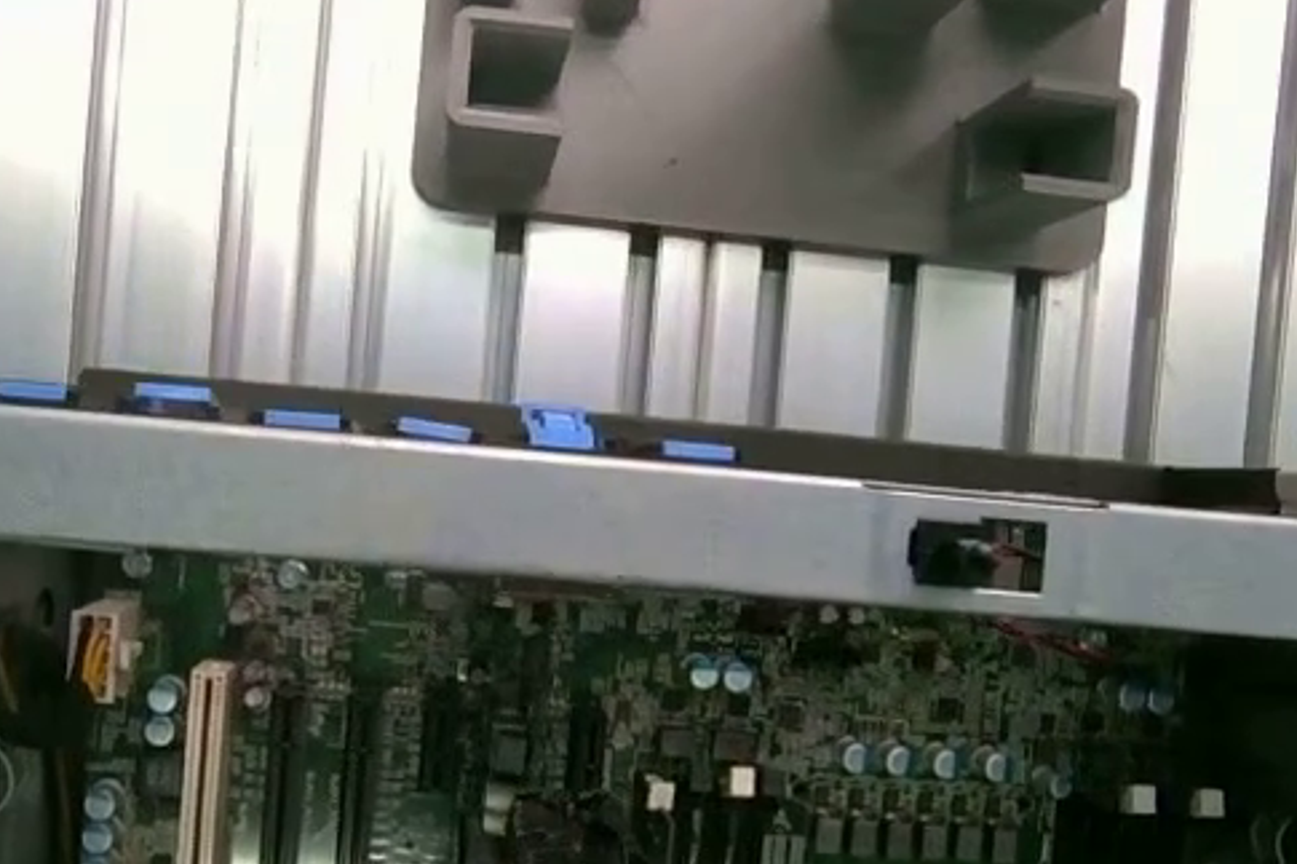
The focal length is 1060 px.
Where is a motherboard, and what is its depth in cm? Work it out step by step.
Position in the image: (324, 736)
Opposite edges: (89, 773), (1166, 754)
Size in pixels = √((1166 − 89)² + (773 − 754)²) = 1077 px
Real size ≈ 30.6 cm
Depth = focal length × real size ÷ size in pixels = 1060 × 30.6 ÷ 1077 = 30.1 cm
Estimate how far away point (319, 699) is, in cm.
28.9
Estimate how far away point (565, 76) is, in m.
0.30
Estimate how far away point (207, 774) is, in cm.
27.6
